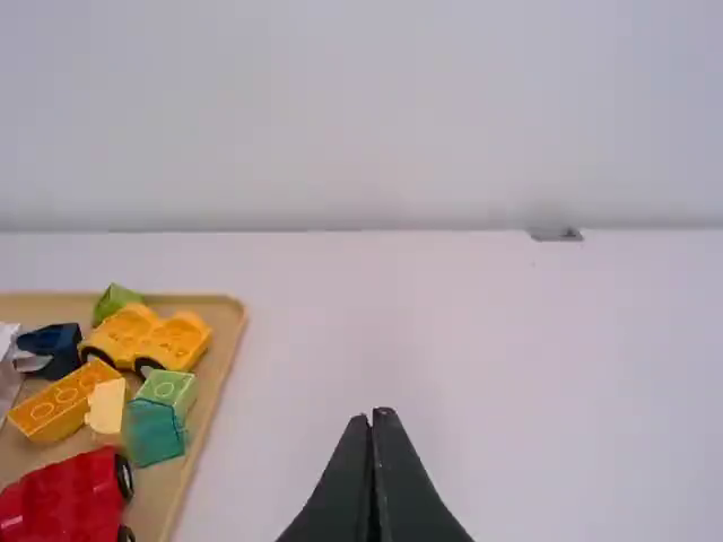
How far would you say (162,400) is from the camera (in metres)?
0.298

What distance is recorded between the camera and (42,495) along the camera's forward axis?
0.236 metres

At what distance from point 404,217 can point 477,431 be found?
33.7 centimetres

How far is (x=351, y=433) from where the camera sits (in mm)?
80

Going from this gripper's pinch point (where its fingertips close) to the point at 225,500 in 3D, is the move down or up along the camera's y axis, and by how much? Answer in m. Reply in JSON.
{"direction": "down", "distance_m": 0.104}

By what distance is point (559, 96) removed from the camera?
509 millimetres

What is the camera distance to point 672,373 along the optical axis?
36.3cm

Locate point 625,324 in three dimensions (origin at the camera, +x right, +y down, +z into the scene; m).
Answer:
(0.240, 0.047, 0.414)

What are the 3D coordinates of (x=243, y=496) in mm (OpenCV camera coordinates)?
(-79, 137, 272)

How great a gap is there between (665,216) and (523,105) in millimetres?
268

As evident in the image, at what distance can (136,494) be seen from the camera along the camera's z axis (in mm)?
267

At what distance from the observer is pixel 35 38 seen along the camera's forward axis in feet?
1.514

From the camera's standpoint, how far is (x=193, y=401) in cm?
31.8

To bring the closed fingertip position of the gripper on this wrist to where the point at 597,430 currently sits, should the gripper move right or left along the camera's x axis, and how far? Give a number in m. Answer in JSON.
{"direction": "right", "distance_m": 0.162}

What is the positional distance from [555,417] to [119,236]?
1.731ft

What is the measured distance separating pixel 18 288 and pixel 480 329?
469 mm

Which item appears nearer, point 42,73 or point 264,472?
point 264,472

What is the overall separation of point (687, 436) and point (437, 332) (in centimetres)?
19.9

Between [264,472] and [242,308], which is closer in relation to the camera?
[264,472]

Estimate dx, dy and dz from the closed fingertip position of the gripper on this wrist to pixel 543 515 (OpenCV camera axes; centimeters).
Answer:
(10.4, 11.1, 16.9)

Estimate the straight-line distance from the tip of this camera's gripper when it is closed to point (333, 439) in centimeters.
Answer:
22.8

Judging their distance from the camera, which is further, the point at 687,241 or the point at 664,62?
the point at 687,241

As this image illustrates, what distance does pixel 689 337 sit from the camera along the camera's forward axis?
1.313 feet

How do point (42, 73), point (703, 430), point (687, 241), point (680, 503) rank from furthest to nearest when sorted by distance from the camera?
point (687, 241)
point (42, 73)
point (703, 430)
point (680, 503)

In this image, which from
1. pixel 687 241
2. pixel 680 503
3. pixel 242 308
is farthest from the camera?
pixel 687 241

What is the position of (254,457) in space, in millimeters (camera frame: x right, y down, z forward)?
(-78, 122, 294)

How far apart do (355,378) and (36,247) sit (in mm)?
437
